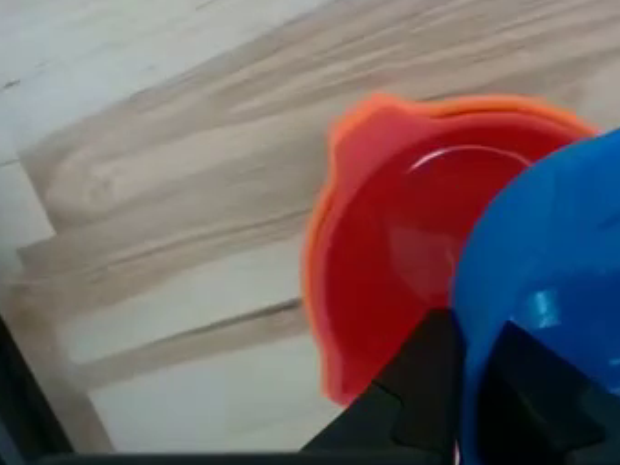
Can you measure pixel column 266, row 432 to pixel column 33, row 249? [centimetres]
9.7 cm.
Check if pixel column 205, row 460 is closer to camera than pixel column 11, row 196.
Yep.
Pixel column 277, row 339 from pixel column 339, row 429, distance? [centimetres]
13.9 cm.
What's the distance to pixel column 277, row 339 from the camera position? [centimetres]
20.1 cm.
